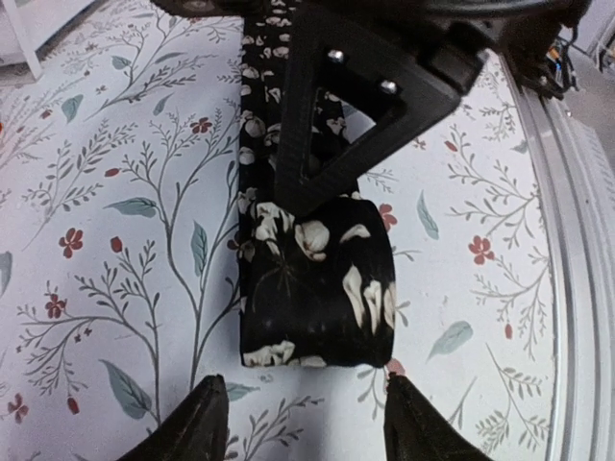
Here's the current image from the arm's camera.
For the log: distance between the spot at (376, 44) and the spot at (484, 267)?
(A) 0.133 m
(B) 0.025 m
(C) 0.076 m
(D) 0.044 m

A

Judging from the image, how far is the spot at (355, 422) from the spot at (209, 126)?
(A) 0.182 m
(B) 0.383 m
(C) 0.806 m

A

Figure out whether the spot at (114, 365) or the spot at (570, 259) is nearer the camera.
(A) the spot at (114, 365)
(B) the spot at (570, 259)

A

How far apart are the spot at (570, 259) and the spot at (114, 365) in real space, point to point?
(A) 0.146 m
(B) 0.521 m
(C) 0.077 m
(D) 0.276 m

D

